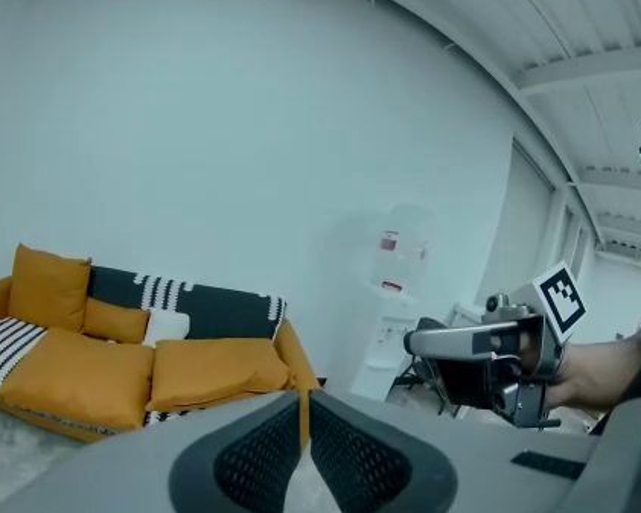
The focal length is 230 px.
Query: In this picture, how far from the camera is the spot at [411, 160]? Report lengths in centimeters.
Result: 141.5 centimeters
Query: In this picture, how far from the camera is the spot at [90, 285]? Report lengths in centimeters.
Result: 84.7 centimeters
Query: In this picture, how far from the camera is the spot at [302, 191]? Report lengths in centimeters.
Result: 123.0 centimeters
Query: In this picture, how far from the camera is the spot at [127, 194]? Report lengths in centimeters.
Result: 93.1 centimeters
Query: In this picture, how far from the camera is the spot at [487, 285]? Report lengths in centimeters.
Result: 199.8 centimeters
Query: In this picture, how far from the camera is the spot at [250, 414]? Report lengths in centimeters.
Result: 7.0 centimeters
